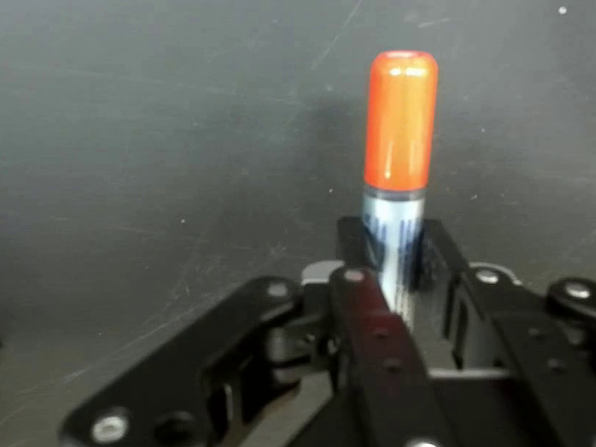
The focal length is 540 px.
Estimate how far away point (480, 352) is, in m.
0.11
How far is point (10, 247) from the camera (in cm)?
23.7
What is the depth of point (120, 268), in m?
0.24
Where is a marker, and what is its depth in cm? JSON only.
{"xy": [400, 170], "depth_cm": 15.0}
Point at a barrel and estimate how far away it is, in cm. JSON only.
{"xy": [393, 226], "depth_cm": 15.6}
